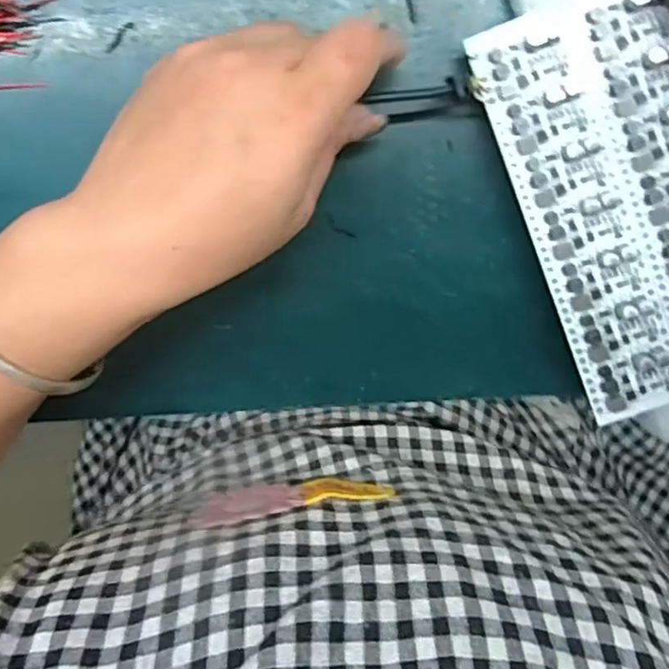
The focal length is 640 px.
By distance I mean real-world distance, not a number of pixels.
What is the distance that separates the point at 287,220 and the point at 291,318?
3.33 inches

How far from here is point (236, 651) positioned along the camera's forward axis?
7.21 inches

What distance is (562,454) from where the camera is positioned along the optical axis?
37.8 centimetres

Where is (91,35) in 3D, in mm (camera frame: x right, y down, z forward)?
(-110, -135, 269)

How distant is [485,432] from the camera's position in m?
0.354

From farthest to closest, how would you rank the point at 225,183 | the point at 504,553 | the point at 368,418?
1. the point at 368,418
2. the point at 504,553
3. the point at 225,183

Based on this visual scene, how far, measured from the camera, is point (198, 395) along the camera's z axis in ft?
1.022

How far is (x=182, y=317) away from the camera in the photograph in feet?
0.935

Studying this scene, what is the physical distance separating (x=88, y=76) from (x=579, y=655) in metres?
0.285

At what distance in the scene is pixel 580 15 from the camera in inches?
9.71

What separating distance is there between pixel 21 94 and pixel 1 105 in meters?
0.011

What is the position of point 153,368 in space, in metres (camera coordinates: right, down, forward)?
(-0.083, 0.014, 0.294)

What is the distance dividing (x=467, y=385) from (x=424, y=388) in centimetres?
2.0

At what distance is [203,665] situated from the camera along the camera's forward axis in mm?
181

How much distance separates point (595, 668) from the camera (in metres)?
0.194

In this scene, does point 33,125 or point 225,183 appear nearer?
point 225,183

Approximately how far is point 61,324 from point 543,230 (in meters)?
0.192

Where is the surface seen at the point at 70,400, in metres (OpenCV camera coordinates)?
(-0.119, 0.028, 0.289)

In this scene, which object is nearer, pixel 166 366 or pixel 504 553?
pixel 504 553

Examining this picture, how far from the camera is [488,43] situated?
250 mm

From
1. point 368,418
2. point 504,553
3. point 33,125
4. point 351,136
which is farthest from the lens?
point 368,418

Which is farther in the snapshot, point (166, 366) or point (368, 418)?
point (368, 418)

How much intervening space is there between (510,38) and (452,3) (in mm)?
33
